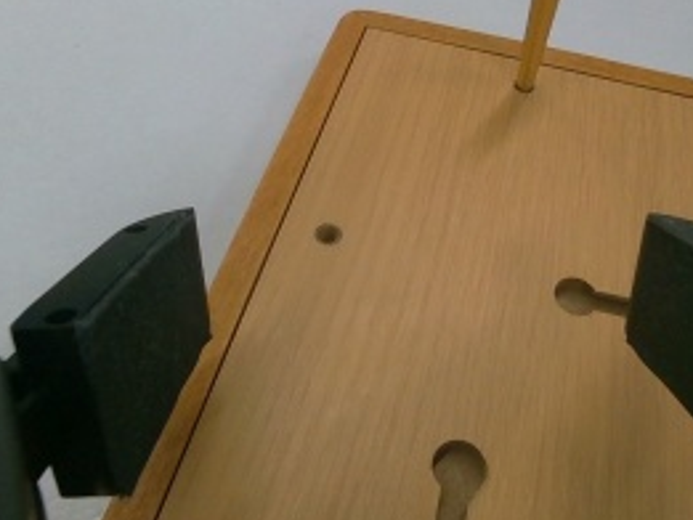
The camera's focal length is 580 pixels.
Operator: How far back from the lens is the point at (343, 152)?
Robot: The point at (343, 152) sits about 15 cm away.
Operator: Looking at this photo, what's the depth of the wooden board at (481, 340)?
Robot: Somewhere near 12 cm.
Operator: How far away from the viewer does the thin upright peg at (540, 11) sit?
Robot: I'd say 14 cm.
Operator: Which one is more distant from the lens: the point at (91, 22) or the point at (404, 494)?
Robot: I'd go with the point at (91, 22).
Operator: Less than 5.3 cm from the camera: is that where the point at (471, 301) is?
Robot: No.
